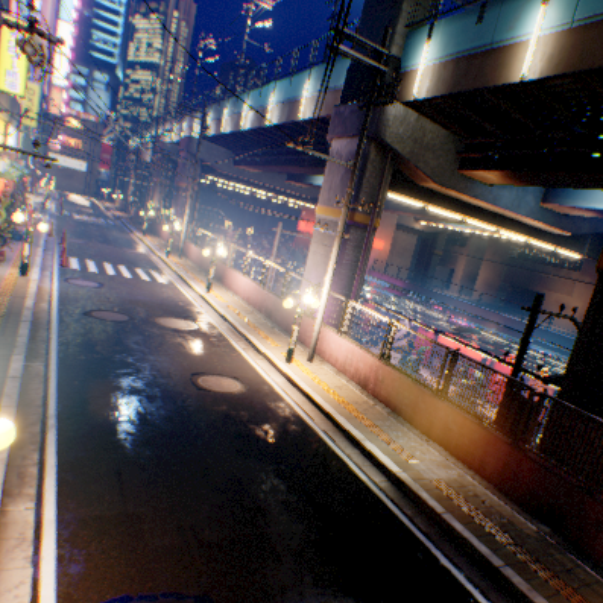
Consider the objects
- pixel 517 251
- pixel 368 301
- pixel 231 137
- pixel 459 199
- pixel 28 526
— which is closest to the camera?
pixel 28 526

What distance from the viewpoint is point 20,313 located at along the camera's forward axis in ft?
46.8

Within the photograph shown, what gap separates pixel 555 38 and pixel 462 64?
11.6ft

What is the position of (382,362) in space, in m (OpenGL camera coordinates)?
(2.31, -1.75, -13.34)

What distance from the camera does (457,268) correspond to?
235 ft

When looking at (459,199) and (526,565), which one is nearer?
(526,565)

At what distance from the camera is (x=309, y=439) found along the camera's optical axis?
10312 mm

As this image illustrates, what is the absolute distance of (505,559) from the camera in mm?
6840

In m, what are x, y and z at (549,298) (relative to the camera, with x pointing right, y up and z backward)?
(30.70, 0.27, -56.95)

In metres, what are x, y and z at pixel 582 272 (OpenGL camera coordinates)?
(32.84, 3.27, -53.52)

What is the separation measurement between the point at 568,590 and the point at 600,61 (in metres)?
11.4

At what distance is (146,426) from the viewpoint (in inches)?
375

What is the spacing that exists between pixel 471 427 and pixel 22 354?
9.88 metres

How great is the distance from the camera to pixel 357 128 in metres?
19.4

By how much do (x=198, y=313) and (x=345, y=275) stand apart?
6.08m

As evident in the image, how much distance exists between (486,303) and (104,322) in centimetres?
5952

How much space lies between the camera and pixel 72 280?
68.9 ft

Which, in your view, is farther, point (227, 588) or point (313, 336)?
point (313, 336)

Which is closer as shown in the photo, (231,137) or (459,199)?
(459,199)

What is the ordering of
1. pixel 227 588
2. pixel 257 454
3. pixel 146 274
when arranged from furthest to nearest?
pixel 146 274, pixel 257 454, pixel 227 588

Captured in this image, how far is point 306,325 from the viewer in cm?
1769

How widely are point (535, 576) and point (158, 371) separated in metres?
9.54

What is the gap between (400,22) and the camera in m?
18.5
